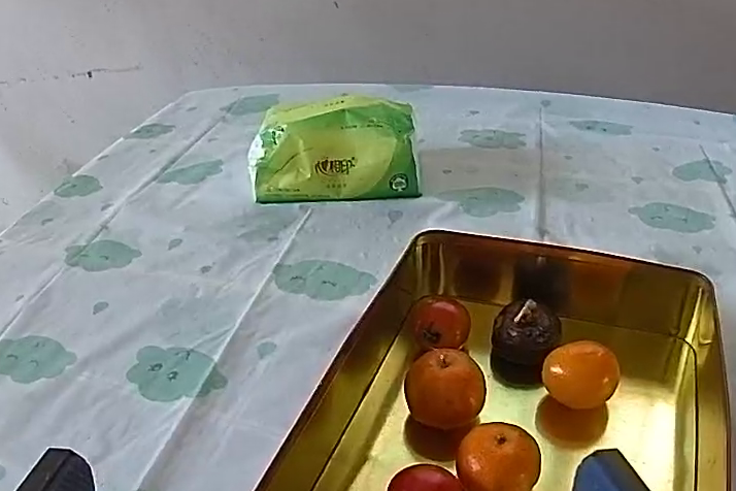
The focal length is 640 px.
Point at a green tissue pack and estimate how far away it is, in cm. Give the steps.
Position in the image: (345, 144)
Edge pixels: (250, 153), (412, 144)
Size in the image = √((412 - 250)² + (153 - 144)²) = 162 px
True size ≈ 13.1 cm
Distance from the camera = focal length × true size / size in the image = 640 × 13.1 / 162 = 51.8 cm
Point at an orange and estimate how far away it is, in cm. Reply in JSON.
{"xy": [500, 461], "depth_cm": 25.7}
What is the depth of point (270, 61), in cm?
102.0
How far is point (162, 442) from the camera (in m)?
0.318
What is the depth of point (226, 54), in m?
1.037
